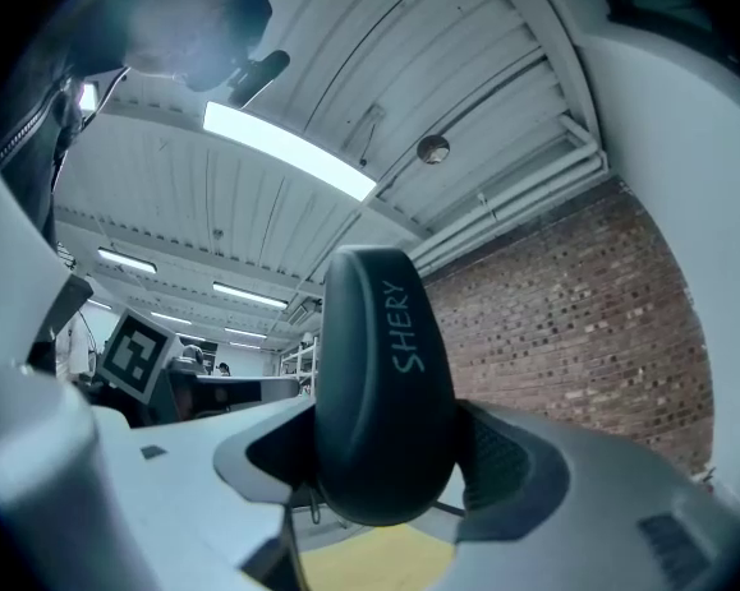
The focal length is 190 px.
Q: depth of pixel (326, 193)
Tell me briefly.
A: 1.66m from the camera.
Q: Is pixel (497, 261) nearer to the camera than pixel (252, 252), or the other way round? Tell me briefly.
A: Pixel (497, 261), it seems.
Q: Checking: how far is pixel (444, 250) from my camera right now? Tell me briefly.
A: About 1.74m.
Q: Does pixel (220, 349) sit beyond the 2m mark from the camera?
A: Yes.
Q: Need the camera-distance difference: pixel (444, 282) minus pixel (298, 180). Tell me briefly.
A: 0.58m more distance.
